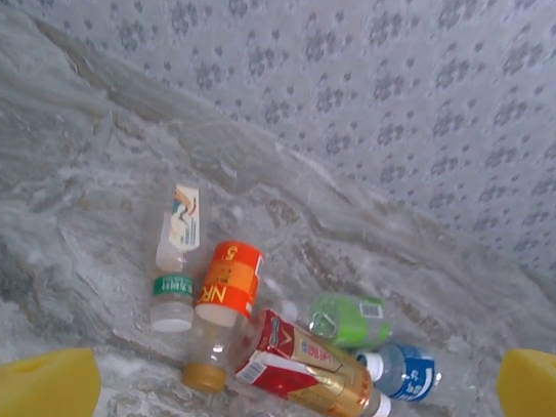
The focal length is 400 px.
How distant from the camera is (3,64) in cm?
49.4

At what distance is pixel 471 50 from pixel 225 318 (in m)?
0.46

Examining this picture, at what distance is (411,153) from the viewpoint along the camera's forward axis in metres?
0.66

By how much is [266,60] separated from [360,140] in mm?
199

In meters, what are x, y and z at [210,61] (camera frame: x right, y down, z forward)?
(-0.097, -0.212, 0.590)

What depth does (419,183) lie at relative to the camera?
2.332 ft

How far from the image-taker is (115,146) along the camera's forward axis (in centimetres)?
50.5

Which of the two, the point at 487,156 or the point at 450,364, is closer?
the point at 450,364

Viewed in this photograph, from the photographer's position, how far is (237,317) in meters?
0.40

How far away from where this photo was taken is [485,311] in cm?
67.3

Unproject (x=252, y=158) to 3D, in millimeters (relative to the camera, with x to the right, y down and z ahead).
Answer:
(-38, -75, 608)

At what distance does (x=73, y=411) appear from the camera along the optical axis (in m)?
0.09

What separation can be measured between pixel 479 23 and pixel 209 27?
0.35 meters

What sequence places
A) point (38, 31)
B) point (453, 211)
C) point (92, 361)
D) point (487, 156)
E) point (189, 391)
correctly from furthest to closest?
point (453, 211), point (487, 156), point (38, 31), point (189, 391), point (92, 361)

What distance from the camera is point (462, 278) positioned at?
693 mm

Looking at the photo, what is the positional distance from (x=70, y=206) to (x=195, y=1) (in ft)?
0.99

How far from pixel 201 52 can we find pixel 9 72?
237 mm

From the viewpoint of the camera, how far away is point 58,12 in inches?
22.33

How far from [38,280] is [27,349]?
65 mm

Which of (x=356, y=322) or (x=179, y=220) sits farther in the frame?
(x=356, y=322)

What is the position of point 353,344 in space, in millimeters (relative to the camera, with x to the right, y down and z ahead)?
(90, 162, 469)

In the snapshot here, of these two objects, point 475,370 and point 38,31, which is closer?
point 38,31

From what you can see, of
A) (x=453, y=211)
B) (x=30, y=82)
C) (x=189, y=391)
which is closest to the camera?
(x=189, y=391)
